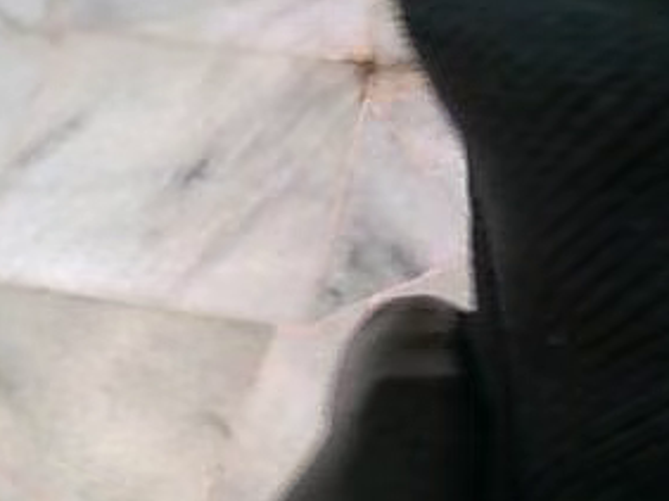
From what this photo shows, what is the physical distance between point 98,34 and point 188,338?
375 millimetres

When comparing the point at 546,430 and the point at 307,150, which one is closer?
the point at 546,430

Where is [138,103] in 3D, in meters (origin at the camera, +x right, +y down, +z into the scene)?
(-0.196, -0.150, 1.045)

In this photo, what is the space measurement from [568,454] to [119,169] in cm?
98.4

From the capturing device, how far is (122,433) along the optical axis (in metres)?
0.890

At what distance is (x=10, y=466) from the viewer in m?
0.895

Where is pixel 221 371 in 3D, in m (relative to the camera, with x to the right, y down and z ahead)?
(-0.098, 0.110, 0.898)

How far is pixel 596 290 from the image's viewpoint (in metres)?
0.055

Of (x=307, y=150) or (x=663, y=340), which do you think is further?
(x=307, y=150)

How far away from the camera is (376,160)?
3.195 feet

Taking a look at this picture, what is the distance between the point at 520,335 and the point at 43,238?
0.975m

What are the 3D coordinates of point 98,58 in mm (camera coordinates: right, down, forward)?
(-243, -202, 1080)

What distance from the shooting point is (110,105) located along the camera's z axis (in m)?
1.049

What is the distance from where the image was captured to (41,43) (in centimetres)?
109.9

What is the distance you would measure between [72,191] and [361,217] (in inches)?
11.40

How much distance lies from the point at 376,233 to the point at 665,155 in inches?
34.89

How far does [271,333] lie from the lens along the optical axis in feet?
2.974

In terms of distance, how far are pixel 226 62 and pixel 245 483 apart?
0.447m

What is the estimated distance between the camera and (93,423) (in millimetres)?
899

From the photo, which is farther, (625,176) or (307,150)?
(307,150)

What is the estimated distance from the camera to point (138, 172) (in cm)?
100.9
